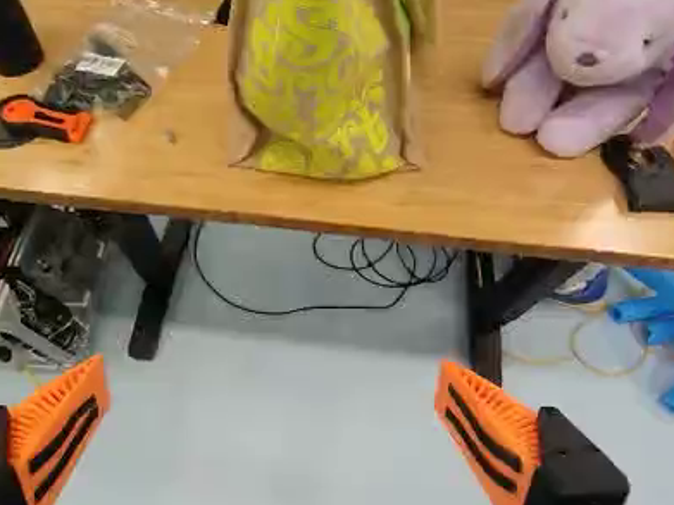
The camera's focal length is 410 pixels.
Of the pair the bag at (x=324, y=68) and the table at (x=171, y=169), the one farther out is the table.
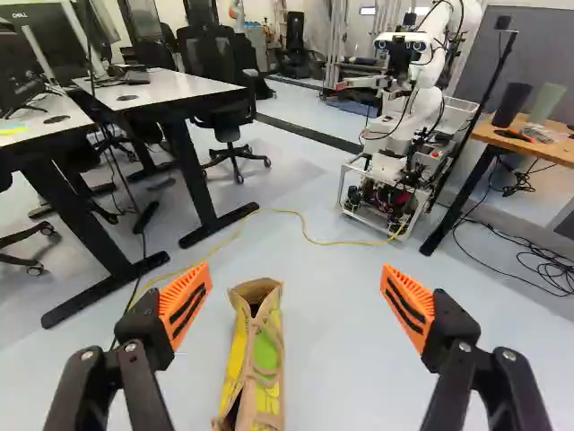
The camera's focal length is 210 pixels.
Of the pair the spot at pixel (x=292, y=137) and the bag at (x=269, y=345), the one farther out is the spot at pixel (x=292, y=137).
